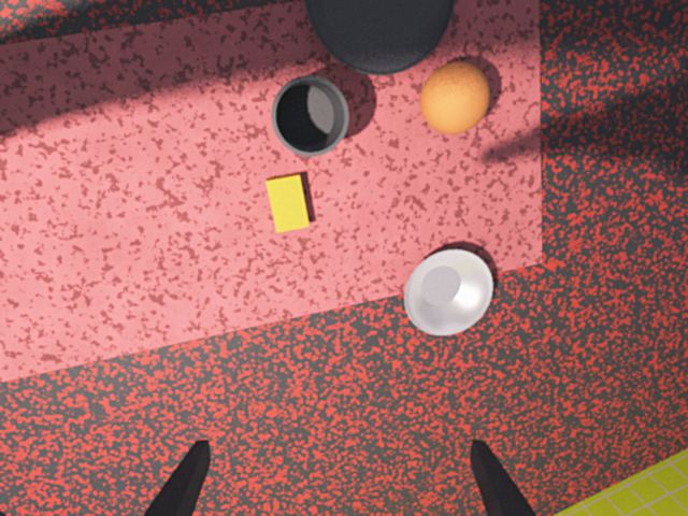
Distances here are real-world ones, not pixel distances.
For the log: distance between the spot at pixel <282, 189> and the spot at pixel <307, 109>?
Around 8.4 cm.
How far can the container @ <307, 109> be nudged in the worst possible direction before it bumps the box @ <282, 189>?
Around 2.3 cm.
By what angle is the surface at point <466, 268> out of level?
Around 36°.
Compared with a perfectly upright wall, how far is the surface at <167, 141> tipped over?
Around 90°.
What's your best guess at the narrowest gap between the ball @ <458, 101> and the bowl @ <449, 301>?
Around 12.4 cm.
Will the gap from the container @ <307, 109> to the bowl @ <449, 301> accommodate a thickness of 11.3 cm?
Yes.
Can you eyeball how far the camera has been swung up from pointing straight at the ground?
Around 20°.
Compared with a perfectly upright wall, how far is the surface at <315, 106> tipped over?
Around 90°.
